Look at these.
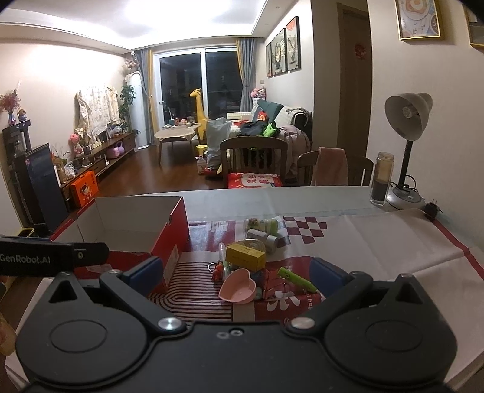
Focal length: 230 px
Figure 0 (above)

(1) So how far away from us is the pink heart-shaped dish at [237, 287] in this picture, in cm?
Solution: 39.6 cm
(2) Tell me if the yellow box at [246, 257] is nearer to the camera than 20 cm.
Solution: no
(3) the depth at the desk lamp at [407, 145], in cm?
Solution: 62.8 cm
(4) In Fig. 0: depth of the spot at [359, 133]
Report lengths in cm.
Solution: 216.5 cm
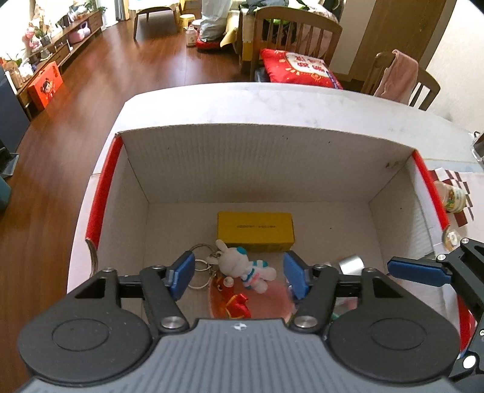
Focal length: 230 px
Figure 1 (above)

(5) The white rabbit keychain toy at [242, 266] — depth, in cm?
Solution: 17.8 cm
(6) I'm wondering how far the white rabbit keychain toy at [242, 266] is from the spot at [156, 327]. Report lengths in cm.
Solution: 12.6 cm
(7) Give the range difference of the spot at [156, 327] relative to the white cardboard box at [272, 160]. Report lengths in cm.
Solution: -14.1 cm
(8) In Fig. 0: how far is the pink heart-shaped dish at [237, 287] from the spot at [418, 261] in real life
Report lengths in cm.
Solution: 45.9 cm
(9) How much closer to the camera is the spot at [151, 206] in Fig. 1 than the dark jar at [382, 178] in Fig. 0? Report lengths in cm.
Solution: 41.3 cm
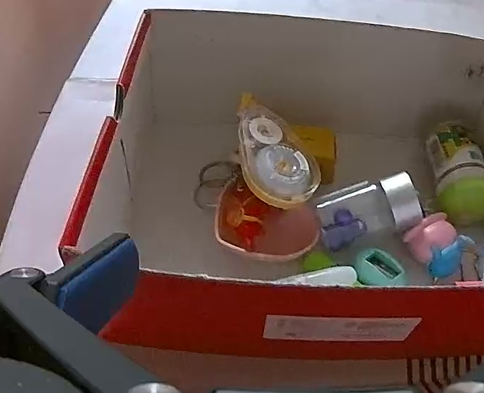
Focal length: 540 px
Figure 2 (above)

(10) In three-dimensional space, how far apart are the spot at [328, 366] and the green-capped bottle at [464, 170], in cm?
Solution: 17.4 cm
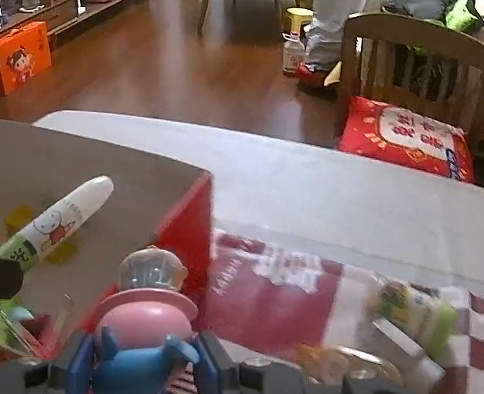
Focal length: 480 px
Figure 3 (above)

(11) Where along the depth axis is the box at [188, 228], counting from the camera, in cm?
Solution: 36.7 cm
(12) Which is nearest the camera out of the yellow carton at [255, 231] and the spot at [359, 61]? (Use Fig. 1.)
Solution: the yellow carton at [255, 231]
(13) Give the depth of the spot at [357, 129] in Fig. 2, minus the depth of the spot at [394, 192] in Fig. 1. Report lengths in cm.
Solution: 23.5 cm
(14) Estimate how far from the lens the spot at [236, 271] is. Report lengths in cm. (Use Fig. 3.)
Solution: 45.0 cm
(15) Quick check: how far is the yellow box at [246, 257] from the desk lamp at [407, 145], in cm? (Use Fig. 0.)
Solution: 71.6 cm
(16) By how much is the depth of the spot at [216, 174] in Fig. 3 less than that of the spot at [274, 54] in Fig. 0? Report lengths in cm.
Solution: 255.3 cm
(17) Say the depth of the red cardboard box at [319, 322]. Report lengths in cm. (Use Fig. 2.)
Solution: 27.5 cm
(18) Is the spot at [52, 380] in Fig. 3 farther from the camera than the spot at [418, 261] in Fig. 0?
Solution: no
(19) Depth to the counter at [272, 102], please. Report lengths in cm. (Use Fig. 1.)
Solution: 35.6 cm
